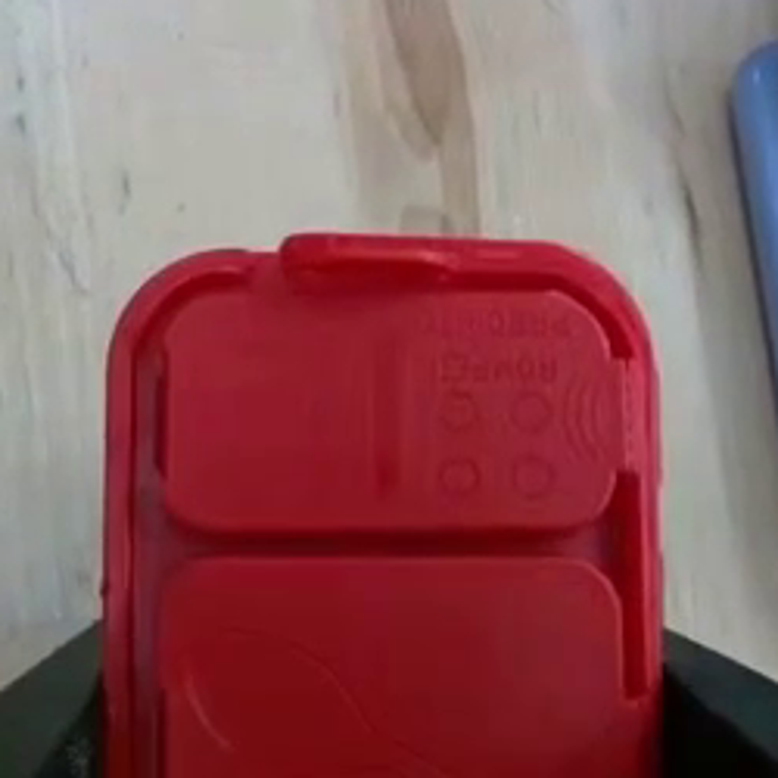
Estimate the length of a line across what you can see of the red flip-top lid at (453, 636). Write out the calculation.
Actual span ≈ 4.5 cm
Endpoints: (107, 636), (658, 636)
Apparent span = 658 - 107 = 551 px
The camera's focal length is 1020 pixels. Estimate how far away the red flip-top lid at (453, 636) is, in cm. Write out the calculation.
Distance = focal length · actual span / apparent span = 1020 · 4.5 / 551 = 8.3 cm
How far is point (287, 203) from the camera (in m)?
0.171
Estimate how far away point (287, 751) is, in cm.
8.0
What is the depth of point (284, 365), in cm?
8.4
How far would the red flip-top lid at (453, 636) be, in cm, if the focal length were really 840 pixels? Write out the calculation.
Distance = focal length · actual span / apparent span = 840 · 4.5 / 551 = 6.9 cm
